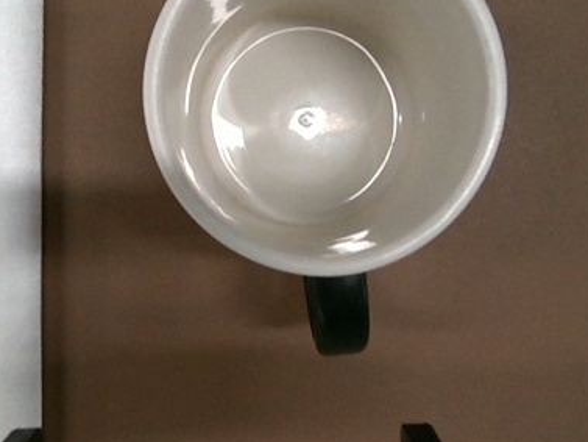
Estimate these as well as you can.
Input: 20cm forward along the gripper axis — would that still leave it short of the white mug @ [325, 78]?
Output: No.
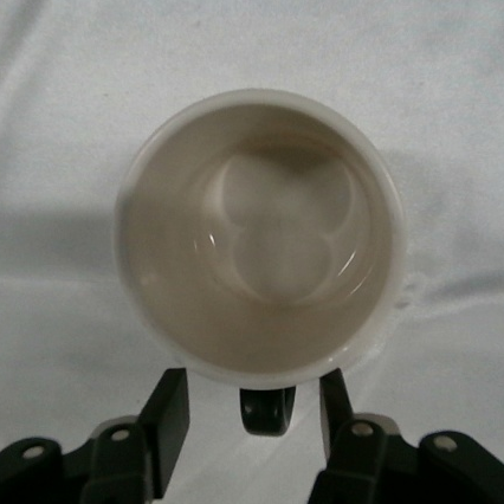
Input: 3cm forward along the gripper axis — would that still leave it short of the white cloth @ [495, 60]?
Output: Yes.
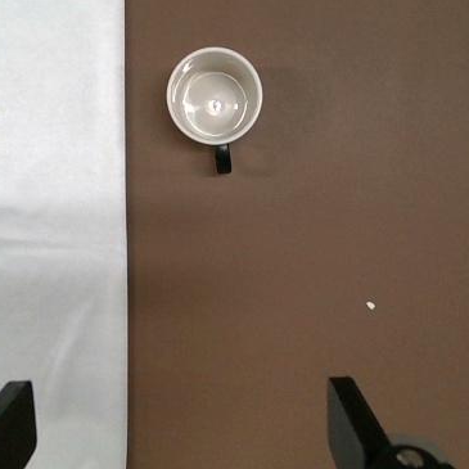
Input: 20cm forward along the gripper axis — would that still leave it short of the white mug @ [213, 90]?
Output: Yes.
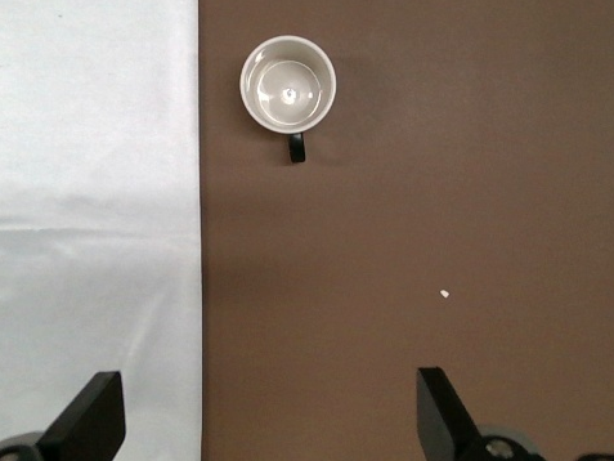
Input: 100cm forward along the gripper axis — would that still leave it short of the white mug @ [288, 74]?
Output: No.
